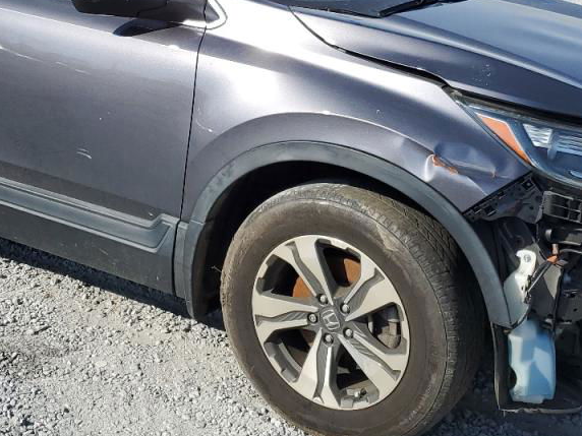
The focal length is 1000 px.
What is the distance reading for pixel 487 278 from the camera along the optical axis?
115 inches

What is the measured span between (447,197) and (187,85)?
920 mm

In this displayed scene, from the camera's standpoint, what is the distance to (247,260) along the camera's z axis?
3.24 m

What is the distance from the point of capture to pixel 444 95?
117 inches

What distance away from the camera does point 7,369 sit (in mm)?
3567

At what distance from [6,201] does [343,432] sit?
149cm

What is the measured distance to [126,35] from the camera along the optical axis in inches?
131

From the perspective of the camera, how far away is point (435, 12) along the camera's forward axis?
360 cm

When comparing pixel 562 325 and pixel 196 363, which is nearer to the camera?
pixel 562 325

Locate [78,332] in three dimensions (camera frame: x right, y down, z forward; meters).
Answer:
(-0.83, 0.45, 3.87)

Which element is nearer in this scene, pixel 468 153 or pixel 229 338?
pixel 468 153

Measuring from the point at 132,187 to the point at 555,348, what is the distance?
4.68ft

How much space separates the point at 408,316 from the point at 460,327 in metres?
0.15

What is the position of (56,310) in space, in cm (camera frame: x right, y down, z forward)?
(-95, 38, 404)

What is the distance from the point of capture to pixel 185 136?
10.7ft

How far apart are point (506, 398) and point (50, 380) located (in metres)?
1.54

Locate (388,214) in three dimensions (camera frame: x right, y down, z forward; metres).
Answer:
(0.28, -0.01, 3.00)

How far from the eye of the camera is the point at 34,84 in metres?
3.48

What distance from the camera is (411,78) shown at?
9.89ft

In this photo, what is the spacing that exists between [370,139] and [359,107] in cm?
11

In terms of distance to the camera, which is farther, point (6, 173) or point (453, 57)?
point (6, 173)
